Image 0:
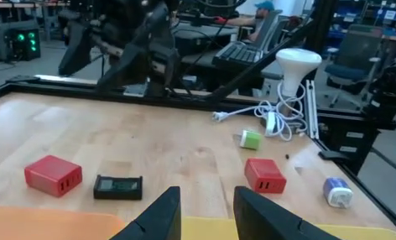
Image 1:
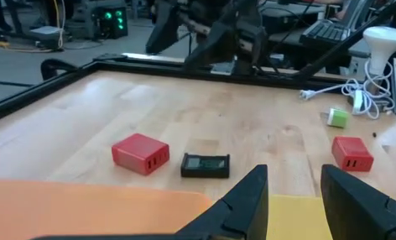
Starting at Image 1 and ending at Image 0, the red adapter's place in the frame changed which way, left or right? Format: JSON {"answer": "left"}
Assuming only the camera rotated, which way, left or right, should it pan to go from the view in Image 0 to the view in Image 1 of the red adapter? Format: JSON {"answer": "left"}
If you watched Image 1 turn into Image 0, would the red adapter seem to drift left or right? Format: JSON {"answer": "left"}
